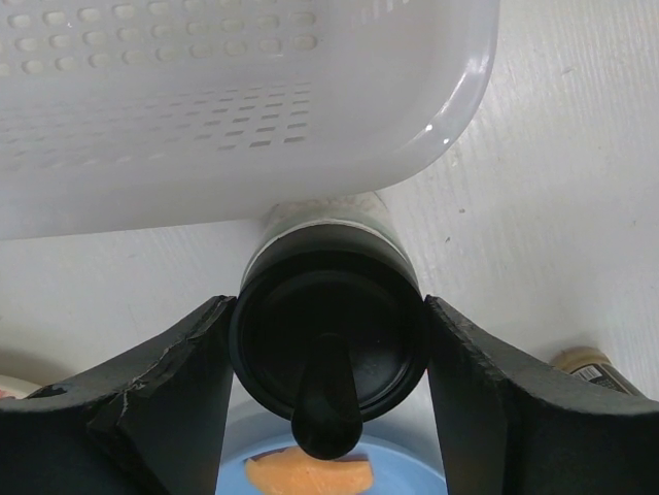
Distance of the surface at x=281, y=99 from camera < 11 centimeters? no
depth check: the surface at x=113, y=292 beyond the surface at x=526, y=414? yes
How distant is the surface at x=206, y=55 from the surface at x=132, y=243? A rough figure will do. Roughly 11 centimeters.
